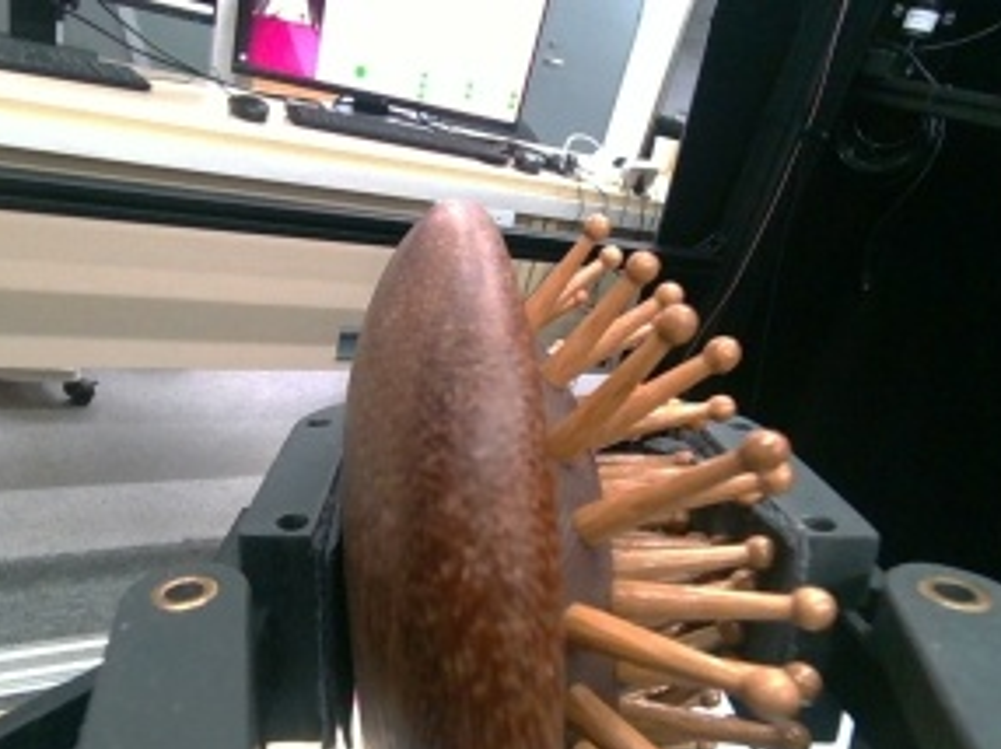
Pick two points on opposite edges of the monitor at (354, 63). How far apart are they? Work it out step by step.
Actual span ≈ 61.9 cm
Edges: (232, 63), (530, 63)
Apparent span = 530 - 232 = 298 px
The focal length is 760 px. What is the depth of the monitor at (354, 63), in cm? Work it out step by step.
Distance from the camera = focal length × actual span / apparent span = 760 × 61.9 / 298 = 157.9 cm
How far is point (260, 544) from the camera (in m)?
0.08
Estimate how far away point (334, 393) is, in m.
2.11
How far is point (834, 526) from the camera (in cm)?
8.4
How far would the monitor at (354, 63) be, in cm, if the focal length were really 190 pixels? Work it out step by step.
Distance from the camera = focal length × actual span / apparent span = 190 × 61.9 / 298 = 39.5 cm
